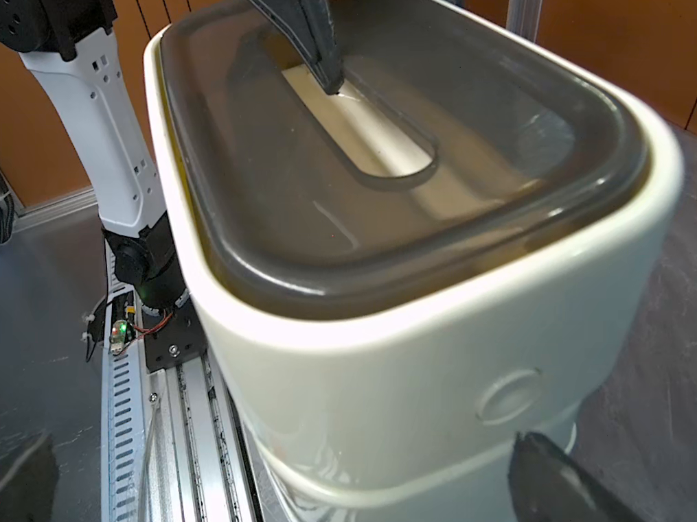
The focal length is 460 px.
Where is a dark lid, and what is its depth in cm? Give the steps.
Location: (433, 158)
Endpoints: (188, 193), (567, 70)
Size in the image = sqrt((567 - 188)^2 + (193 - 70)^2) = 398 px
Physical size ≈ 10.4 cm
Depth = focal length * physical size / size in the image = 460 * 10.4 / 398 = 12.0 cm
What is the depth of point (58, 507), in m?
0.440
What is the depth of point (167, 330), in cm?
56.1
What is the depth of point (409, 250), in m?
0.088
